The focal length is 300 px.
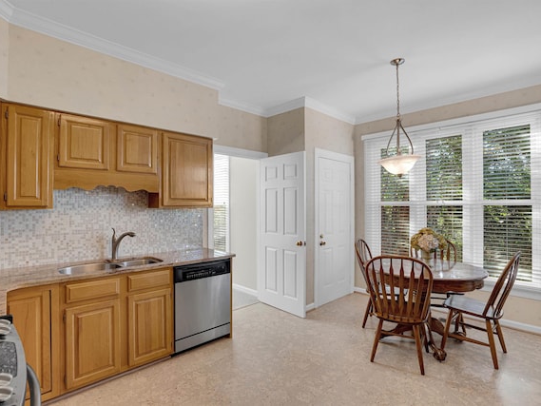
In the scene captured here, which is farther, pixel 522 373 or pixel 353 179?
pixel 353 179

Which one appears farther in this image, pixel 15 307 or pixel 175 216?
pixel 175 216

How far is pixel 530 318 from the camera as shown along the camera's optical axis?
3.40 m

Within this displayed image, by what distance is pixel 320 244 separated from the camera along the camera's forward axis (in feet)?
13.4

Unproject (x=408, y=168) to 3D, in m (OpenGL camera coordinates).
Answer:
(1.36, 0.34, -3.02)

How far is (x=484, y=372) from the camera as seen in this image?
2.53 meters

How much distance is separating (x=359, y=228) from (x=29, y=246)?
4.08 metres

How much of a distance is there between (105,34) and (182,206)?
5.26ft

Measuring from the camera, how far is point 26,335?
1.91 m

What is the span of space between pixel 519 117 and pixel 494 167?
59 cm

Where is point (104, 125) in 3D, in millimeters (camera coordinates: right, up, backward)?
(-1414, 654, -2520)

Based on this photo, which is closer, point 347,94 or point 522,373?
point 522,373

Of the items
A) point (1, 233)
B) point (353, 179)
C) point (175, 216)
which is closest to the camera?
point (1, 233)

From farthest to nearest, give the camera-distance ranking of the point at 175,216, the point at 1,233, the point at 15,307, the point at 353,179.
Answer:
1. the point at 353,179
2. the point at 175,216
3. the point at 1,233
4. the point at 15,307

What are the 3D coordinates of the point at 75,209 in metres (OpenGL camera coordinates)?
(-1.73, -0.06, -2.62)

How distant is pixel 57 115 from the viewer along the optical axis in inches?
90.0

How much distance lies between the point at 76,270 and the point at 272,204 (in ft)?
7.85

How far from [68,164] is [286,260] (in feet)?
8.66

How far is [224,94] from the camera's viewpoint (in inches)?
148

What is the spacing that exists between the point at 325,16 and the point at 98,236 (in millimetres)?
2658

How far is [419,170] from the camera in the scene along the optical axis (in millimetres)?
4200

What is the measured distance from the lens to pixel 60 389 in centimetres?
208

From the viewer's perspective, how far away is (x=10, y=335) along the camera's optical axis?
120 cm
